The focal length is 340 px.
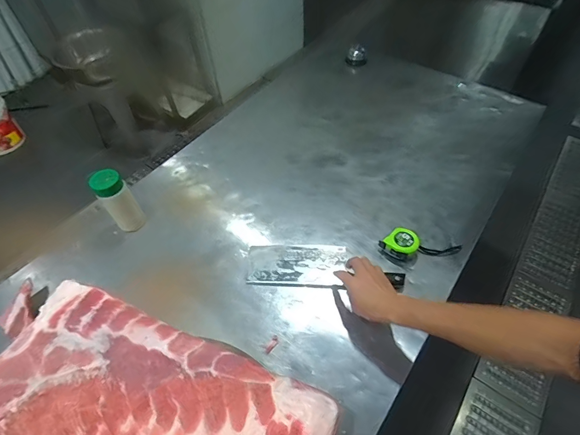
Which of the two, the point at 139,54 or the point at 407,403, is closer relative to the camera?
the point at 407,403

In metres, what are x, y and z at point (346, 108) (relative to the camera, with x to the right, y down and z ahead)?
(0.185, -0.355, 1.100)

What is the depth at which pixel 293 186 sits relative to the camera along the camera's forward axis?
0.88 m

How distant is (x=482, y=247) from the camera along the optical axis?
3.349ft

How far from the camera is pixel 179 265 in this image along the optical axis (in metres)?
0.77

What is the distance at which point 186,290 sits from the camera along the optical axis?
0.73 meters

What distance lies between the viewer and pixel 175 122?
2189mm

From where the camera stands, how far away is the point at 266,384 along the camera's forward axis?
508mm

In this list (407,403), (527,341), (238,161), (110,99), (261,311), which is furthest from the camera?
(110,99)

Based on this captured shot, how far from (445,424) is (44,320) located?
115.2 cm

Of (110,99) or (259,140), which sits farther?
(110,99)

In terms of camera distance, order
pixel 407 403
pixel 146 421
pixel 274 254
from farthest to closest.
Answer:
pixel 407 403, pixel 274 254, pixel 146 421

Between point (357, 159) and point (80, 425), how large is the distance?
0.81 metres

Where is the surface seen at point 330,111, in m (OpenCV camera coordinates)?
(0.133, -0.350, 1.108)

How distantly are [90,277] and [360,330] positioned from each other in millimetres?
600

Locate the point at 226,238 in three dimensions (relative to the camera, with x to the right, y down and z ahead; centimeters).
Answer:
(-14.9, 5.0, 79.3)

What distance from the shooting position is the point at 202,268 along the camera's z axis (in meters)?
0.76

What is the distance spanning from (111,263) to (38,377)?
0.956ft

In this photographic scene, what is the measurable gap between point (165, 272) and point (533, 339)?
0.67m

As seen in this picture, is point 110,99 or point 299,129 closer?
point 299,129

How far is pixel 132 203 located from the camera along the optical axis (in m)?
0.78

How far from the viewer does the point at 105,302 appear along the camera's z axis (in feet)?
1.96

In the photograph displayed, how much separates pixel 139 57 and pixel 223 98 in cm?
56.3
